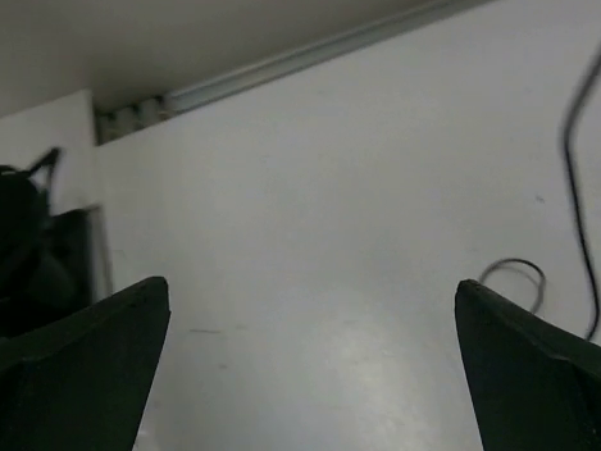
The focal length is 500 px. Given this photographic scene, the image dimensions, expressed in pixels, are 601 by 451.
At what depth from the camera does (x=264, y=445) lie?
315 millimetres

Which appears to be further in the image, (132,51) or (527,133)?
(132,51)

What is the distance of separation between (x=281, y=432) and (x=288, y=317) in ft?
0.27

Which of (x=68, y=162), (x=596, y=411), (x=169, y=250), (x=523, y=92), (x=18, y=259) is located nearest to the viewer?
(x=596, y=411)

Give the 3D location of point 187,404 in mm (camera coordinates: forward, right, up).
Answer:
(342, -76, -120)

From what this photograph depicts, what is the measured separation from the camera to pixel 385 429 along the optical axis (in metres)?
0.31

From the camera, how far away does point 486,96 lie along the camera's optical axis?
47.1 centimetres

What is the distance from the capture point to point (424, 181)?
1.385ft

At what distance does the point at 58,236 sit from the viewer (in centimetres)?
44.6

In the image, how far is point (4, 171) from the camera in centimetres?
32.2

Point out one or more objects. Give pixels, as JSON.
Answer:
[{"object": "cable", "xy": [569, 142]}]

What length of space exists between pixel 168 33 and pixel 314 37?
6.89 inches

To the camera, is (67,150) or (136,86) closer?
(67,150)

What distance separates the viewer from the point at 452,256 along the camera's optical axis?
14.63 inches

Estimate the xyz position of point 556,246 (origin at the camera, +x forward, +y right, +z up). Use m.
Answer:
(0.359, 0.189, -0.016)

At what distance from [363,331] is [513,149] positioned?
8.35 inches

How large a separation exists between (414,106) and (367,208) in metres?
0.13

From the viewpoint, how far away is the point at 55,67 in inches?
22.11
